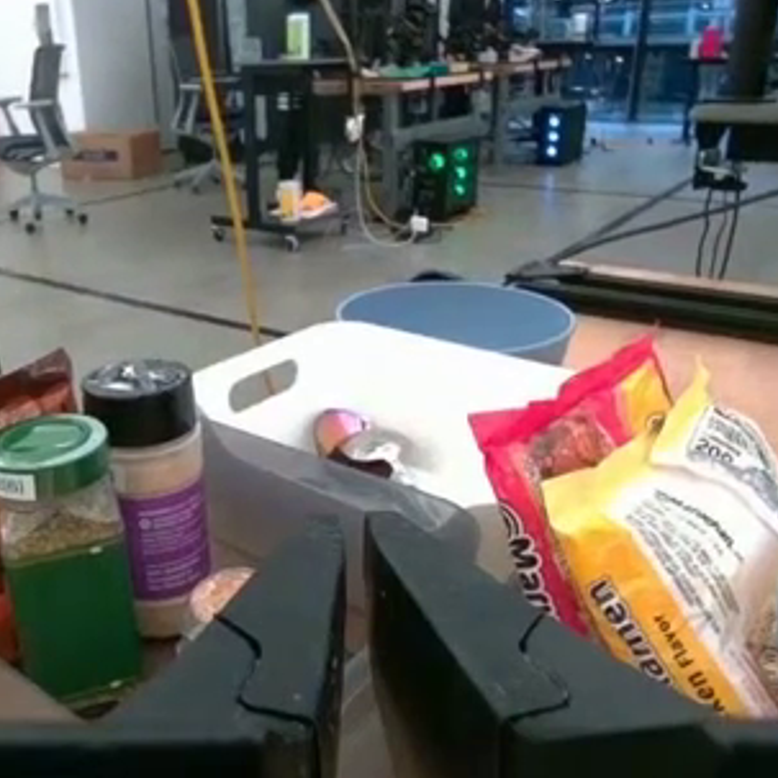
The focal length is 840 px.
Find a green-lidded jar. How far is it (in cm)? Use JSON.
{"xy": [47, 484], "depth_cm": 27.4}
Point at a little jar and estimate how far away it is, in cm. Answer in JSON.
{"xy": [139, 389], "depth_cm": 31.9}
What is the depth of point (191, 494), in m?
0.34
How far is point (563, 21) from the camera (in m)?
5.01
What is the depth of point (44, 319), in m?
3.46
